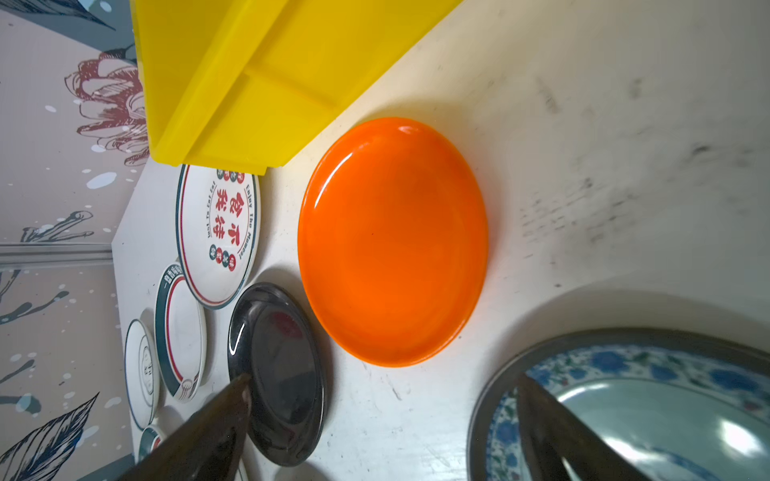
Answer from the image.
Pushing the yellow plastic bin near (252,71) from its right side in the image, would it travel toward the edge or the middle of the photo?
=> the edge
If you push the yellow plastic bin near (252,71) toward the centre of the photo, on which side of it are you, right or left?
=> left
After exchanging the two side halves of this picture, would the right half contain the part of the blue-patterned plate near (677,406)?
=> no
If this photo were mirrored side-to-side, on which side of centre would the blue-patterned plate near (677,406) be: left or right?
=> left
